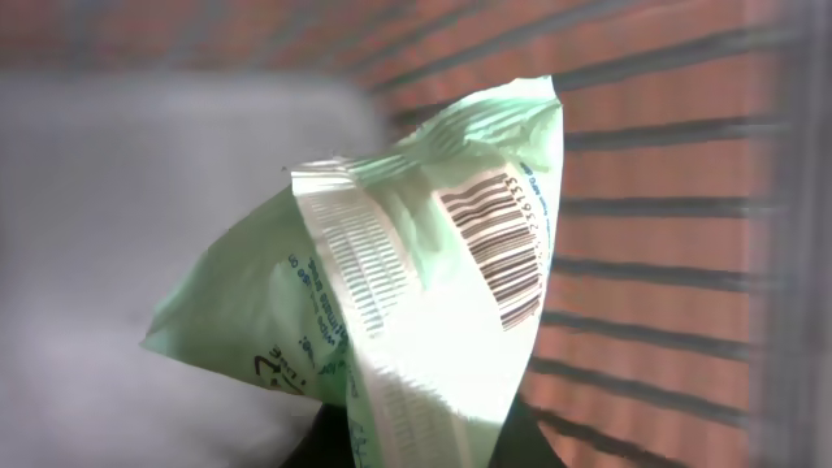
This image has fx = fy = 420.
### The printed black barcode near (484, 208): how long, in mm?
25 mm

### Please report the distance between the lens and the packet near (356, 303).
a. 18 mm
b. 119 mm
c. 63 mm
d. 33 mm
c

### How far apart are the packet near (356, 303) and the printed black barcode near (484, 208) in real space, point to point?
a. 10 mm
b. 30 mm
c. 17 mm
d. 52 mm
b

